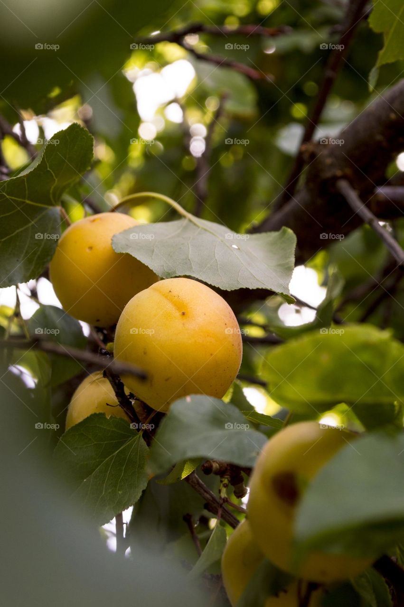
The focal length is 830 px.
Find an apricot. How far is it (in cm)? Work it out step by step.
Location: (285, 498)
Endpoints: (288, 426), (303, 578)
Apparent span = sqrt((303 - 288)^2 + (578 - 426)^2) = 153 px
Actual span ≈ 4.2 cm
Distance = focal length * actual span / apparent span = 830 * 4.2 / 153 = 22.8 cm
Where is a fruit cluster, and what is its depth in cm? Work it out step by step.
Location: (145, 322)
Endpoints: (61, 238), (217, 396)
Apparent span = sqrt((217 - 61)^2 + (396 - 238)^2) = 222 px
Actual span ≈ 7.6 cm
Distance = focal length * actual span / apparent span = 830 * 7.6 / 222 = 28.4 cm
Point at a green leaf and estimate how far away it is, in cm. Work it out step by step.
Location: (212, 254)
Endpoints: (112, 240), (293, 265)
Apparent span = sqrt((293 - 112)^2 + (265 - 240)^2) = 183 px
Actual span ≈ 6.9 cm
Distance = focal length * actual span / apparent span = 830 * 6.9 / 183 = 31.3 cm
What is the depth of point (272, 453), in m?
0.230
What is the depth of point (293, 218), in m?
0.464
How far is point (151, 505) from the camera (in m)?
0.352
